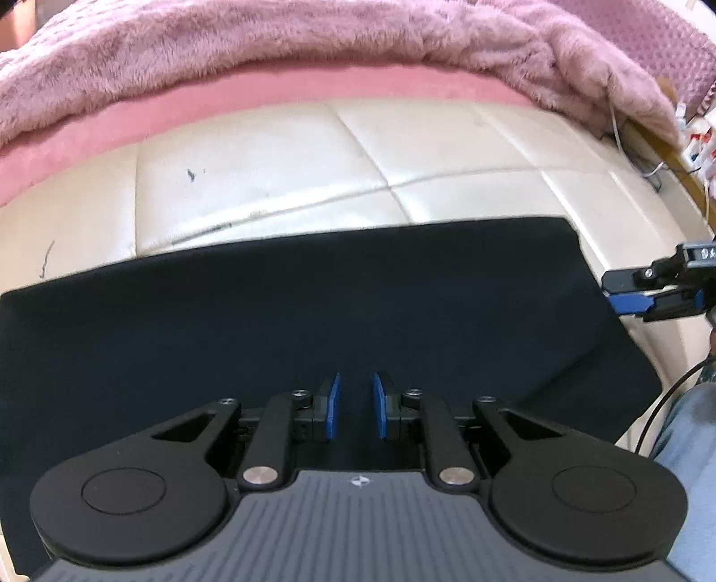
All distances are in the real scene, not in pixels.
how far is it pixel (180, 200) to pixel (154, 389)
Answer:
14.9 cm
how far is it pixel (200, 156) to pixel (497, 193)
Answer:
27.5 cm
how far is it pixel (113, 385) to pixel (300, 264)
Answer:
13.0 cm
Along the camera's optical axis, how much farther is pixel (200, 156) than pixel (154, 389)?
Answer:
10.2 cm
what is distance of pixel (300, 264) to the camera
Answer:
18.8 cm
which is deeper pixel (504, 130) or pixel (180, 200)
Answer:
Pixel (504, 130)
Pick the nearer of pixel (113, 385) and pixel (497, 193).
Answer:
Pixel (113, 385)
